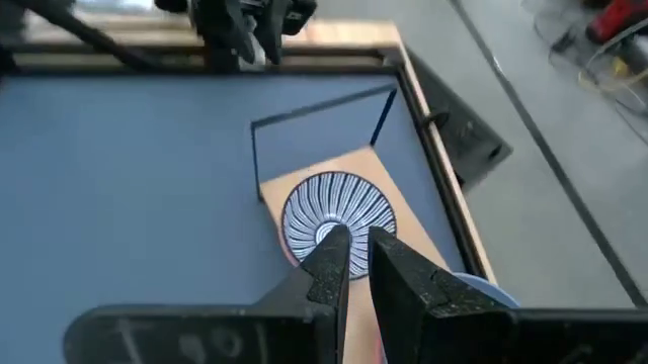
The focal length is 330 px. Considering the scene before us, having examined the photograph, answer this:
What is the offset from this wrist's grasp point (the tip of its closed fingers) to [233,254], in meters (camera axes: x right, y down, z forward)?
(-0.141, 0.081, 0.351)

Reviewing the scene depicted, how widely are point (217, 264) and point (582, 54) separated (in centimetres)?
300.9

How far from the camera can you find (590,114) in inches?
83.35

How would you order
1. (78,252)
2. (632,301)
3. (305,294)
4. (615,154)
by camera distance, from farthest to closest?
1. (615,154)
2. (632,301)
3. (78,252)
4. (305,294)

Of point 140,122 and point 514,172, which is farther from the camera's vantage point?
point 514,172

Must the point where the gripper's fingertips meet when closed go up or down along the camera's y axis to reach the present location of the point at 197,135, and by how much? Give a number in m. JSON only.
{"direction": "up", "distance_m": 0.098}

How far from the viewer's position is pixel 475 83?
6.834 ft

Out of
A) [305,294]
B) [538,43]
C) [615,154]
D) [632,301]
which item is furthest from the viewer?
[538,43]

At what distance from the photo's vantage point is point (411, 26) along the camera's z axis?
88.83 inches

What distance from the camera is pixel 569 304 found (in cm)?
143.6

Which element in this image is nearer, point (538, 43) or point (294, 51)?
point (294, 51)

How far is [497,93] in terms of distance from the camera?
2.069m

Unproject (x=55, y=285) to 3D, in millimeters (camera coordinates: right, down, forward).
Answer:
(-339, 128, 406)

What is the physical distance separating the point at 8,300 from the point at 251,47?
1.385 feet

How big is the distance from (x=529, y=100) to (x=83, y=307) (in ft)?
7.929

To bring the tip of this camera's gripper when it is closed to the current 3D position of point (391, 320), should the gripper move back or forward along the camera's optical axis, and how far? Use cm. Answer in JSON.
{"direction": "back", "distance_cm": 2.8}

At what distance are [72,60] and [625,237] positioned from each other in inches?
91.23

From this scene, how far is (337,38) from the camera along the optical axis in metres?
0.712

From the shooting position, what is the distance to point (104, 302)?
40.1cm

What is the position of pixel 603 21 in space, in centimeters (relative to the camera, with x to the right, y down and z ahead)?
(199.9, -116.5, 234.1)

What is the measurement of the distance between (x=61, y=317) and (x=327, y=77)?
0.570 meters

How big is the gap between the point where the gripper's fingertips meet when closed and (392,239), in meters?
0.019

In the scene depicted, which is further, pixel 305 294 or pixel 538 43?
pixel 538 43

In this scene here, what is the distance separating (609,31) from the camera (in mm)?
2333

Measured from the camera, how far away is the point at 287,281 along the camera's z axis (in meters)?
0.068

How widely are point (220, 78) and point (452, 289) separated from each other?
25.20 inches

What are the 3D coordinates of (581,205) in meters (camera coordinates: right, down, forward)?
(1.362, 0.120, 1.732)
